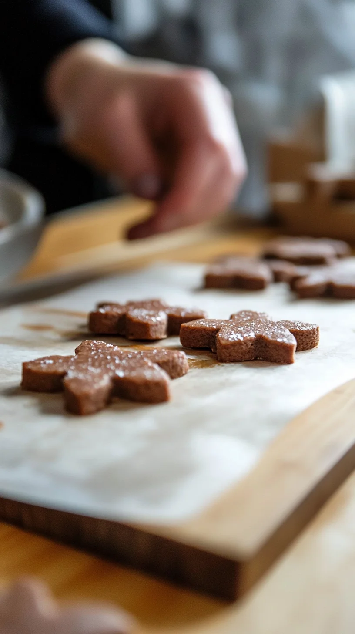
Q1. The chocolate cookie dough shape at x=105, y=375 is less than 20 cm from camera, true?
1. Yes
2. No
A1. 2

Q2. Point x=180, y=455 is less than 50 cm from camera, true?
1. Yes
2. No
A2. 1

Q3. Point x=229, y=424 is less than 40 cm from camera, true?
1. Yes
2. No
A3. 1

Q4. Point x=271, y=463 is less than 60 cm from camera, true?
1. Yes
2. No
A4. 1

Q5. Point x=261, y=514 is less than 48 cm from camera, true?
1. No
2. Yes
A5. 2

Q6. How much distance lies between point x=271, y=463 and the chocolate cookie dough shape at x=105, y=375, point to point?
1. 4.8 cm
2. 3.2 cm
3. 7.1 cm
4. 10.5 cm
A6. 3

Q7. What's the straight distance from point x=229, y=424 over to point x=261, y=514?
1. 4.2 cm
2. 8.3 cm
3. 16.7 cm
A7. 1

